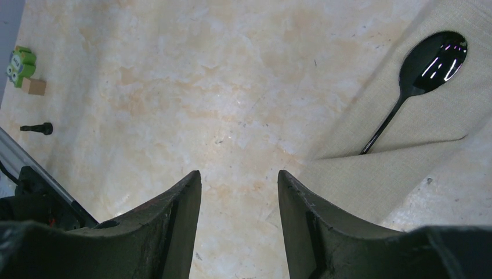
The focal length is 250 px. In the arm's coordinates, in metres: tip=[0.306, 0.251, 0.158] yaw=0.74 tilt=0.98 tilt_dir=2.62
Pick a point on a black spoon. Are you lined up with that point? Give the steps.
Black spoon: pixel (434, 60)
Spot straight below the gripper: (293, 164)
Error right in the image ~ 0.125 m
Error up in the image ~ 0.091 m
Image right, in the arm's axes = (cos(yaw), sin(yaw)) = (cos(0.74), sin(0.74)) = (0.738, 0.674)
Image up, in the arm's axes = (-sin(yaw), cos(yaw)) = (-0.674, 0.738)
Move = error right * image right + error up * image up = 0.125 * (0.738, 0.674) + 0.091 * (-0.674, 0.738) = (0.031, 0.151) m
Target = tip + move = (0.306, 0.251) + (0.031, 0.151) = (0.337, 0.402) m
Distance to move = sqrt(0.031**2 + 0.151**2) = 0.154 m
Lined up (within 0.02 m)? 0.154 >= 0.02, so no
